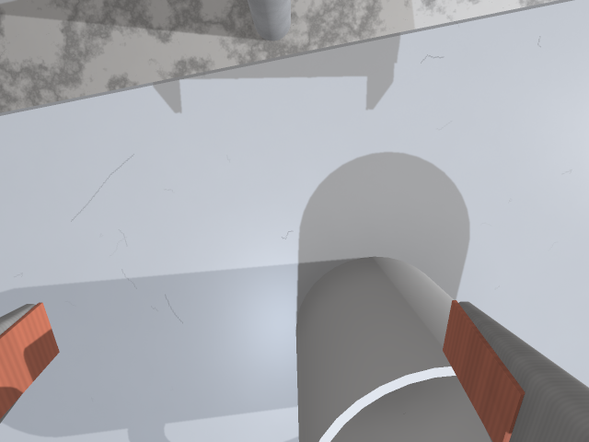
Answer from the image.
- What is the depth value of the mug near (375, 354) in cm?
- Roughly 11 cm.
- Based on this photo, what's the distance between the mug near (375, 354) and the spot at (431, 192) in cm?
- Roughly 11 cm.
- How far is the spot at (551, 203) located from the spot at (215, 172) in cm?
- Roughly 19 cm.
